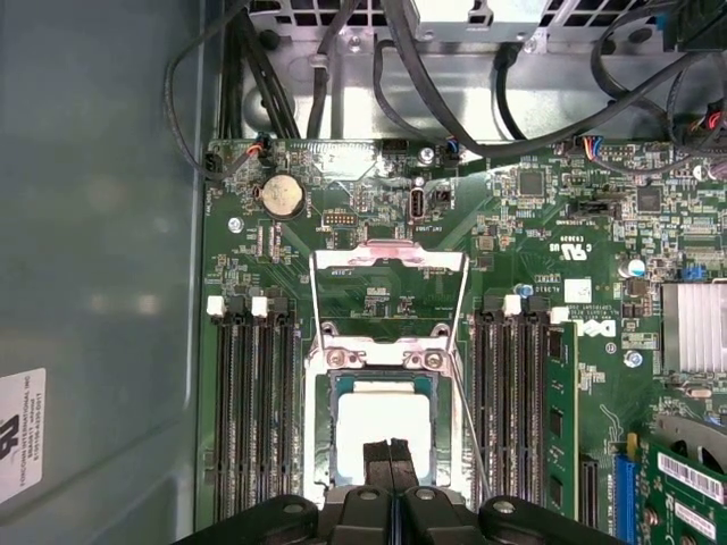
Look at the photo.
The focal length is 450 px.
1. For the log: distance between the socket at column 322, row 449 and the load plate at column 390, row 263? (in mm)
95 millimetres
2. The motherboard at column 545, row 227 is how far from the camera? (in mm)
221 millimetres
3. Need depth of the socket at column 322, row 449 from the camera. (in mm)
216 millimetres
4. How distant is the motherboard at column 545, row 227 from pixel column 349, row 426? (in mm)
135 millimetres
5. Can you measure pixel column 102, row 275 to pixel column 202, row 428? (in mm)
104 millimetres
